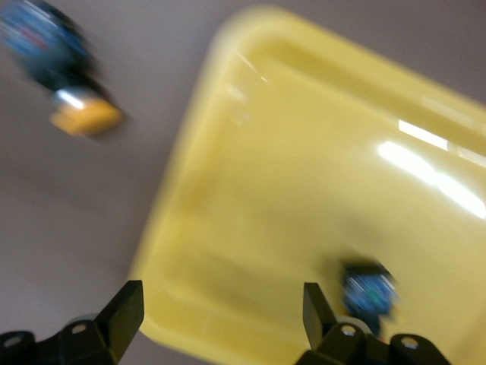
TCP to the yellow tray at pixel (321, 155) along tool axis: 8 centimetres
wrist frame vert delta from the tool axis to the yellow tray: Up 7 centimetres
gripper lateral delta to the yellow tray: Right 7 centimetres
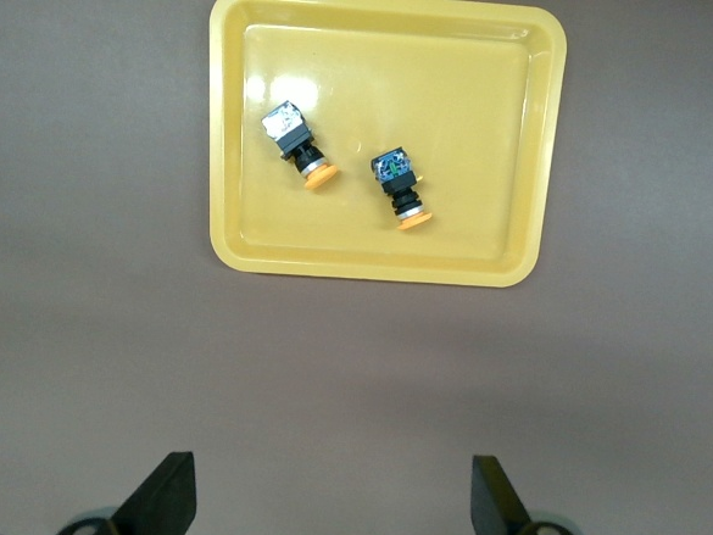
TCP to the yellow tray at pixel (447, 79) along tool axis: 34 centimetres
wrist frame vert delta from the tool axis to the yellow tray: Up 24 centimetres
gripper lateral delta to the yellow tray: Right 9 centimetres
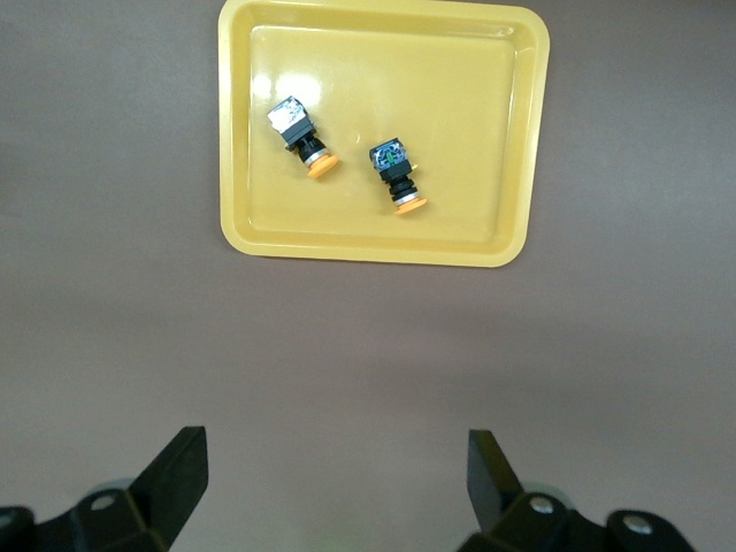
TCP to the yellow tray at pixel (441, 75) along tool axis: 35 centimetres
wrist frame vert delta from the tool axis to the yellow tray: Up 24 centimetres
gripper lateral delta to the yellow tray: Right 9 centimetres
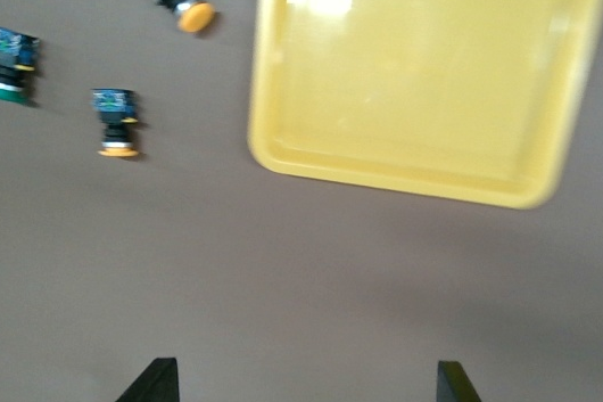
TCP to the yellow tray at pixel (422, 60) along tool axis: 33 centimetres
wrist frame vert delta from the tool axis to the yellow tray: Up 18 centimetres
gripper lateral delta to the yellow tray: Right 10 centimetres
